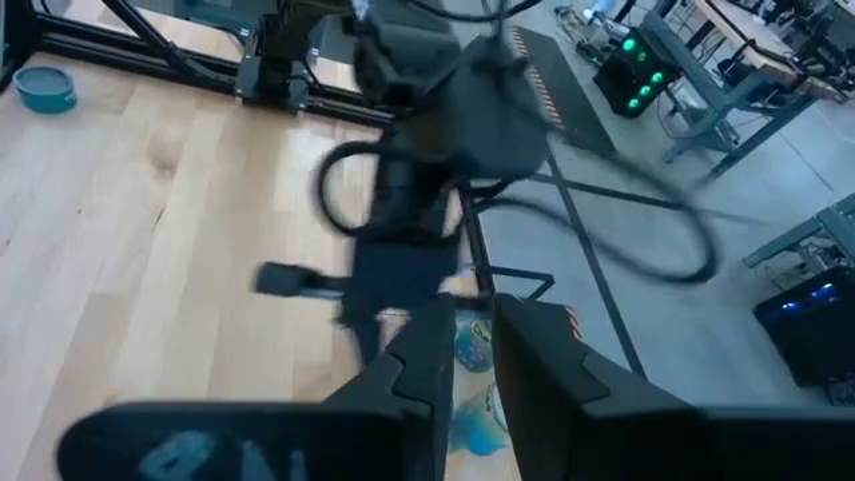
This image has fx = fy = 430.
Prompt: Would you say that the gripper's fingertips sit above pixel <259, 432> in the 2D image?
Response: Yes.

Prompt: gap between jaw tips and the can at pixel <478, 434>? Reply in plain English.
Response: I estimate 43cm.

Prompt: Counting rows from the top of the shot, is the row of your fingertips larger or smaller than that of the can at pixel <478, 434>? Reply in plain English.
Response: The row number is smaller for the fingertips.

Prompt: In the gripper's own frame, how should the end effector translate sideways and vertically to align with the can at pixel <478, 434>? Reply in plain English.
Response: Move the gripper 5cm right and 32cm down.

